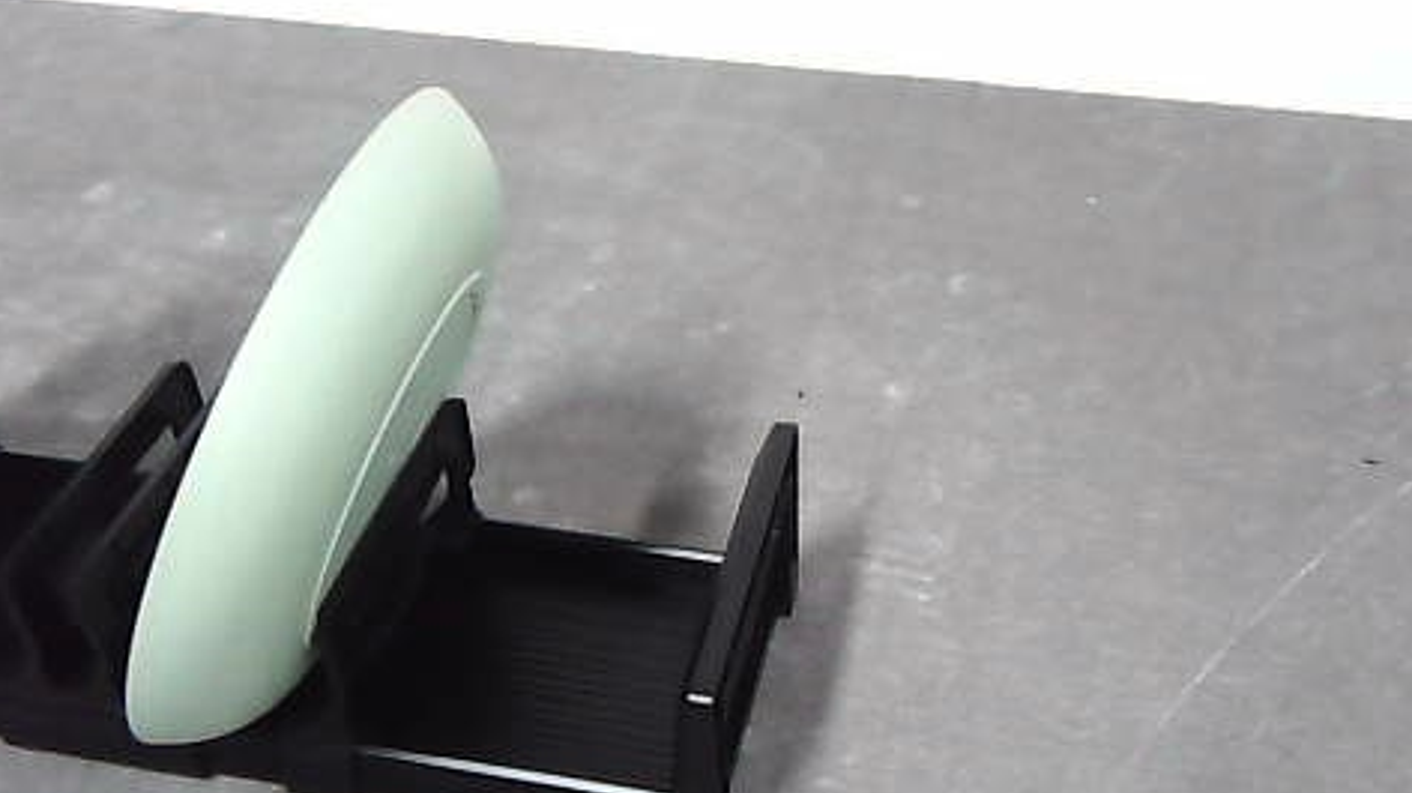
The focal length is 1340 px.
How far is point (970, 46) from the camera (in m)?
0.751
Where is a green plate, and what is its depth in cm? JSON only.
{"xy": [318, 453], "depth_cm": 30.7}
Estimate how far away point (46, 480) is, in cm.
50.3
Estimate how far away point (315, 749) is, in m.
0.409
